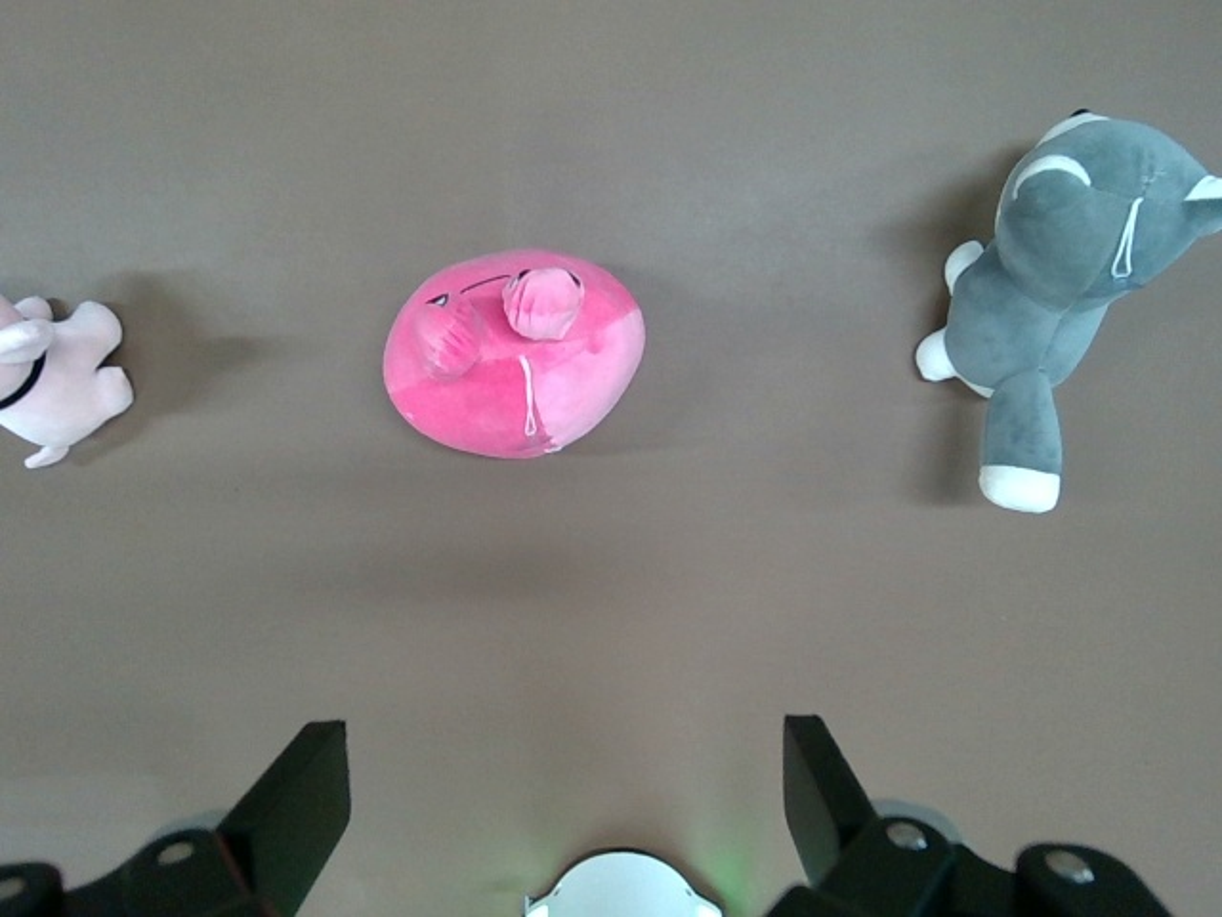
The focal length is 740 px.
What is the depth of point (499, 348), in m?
0.466
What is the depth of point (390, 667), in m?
0.676
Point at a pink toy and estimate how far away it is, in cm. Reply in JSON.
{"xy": [516, 348], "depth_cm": 46.5}
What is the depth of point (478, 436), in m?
0.520
